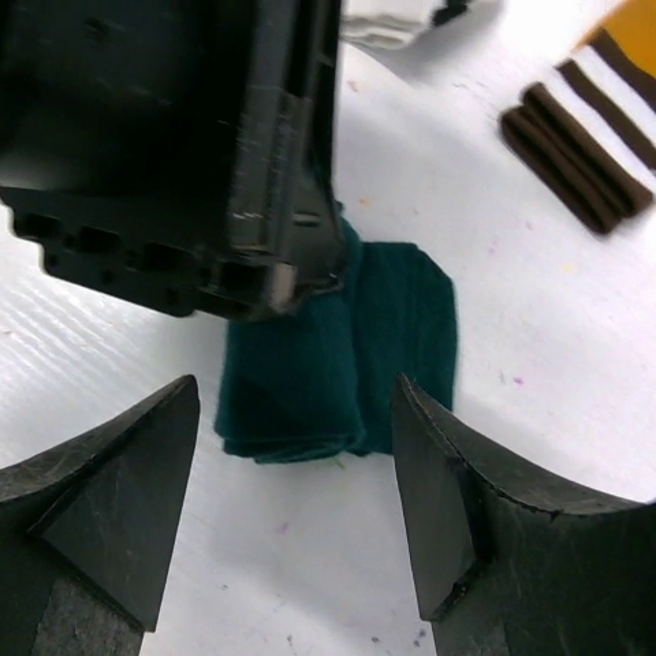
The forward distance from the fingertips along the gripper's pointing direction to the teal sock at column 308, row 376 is 2.4 centimetres.
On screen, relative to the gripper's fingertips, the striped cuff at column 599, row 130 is higher.
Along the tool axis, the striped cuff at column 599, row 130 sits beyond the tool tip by 13.3 centimetres.
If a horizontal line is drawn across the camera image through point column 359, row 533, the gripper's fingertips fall above it.
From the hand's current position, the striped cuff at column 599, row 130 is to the right.
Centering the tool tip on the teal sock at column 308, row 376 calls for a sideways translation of 0.4 centimetres to the right.
